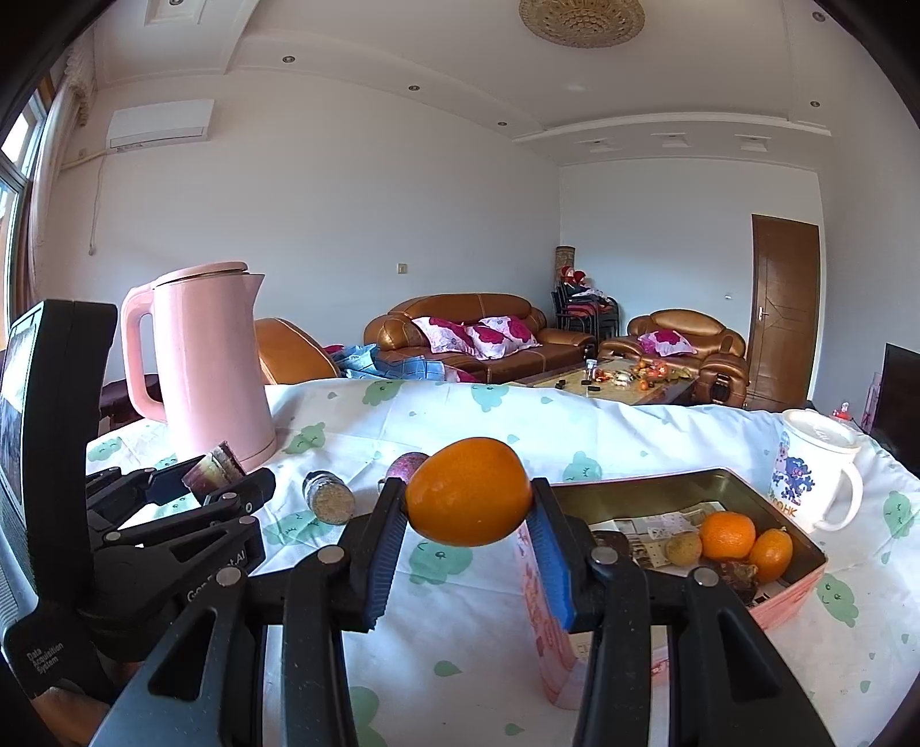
### To place the orange fruit seen at (467, 496) at the pink kettle, which direction across the image would it travel, left or right?
Left

### is the pink kettle down or up from the orange fruit seen at (467, 496) in the frame
Up

### Against the orange fruit seen at (467, 496), is the pink kettle farther from or nearer to the camera? Reply farther or closer.
Farther

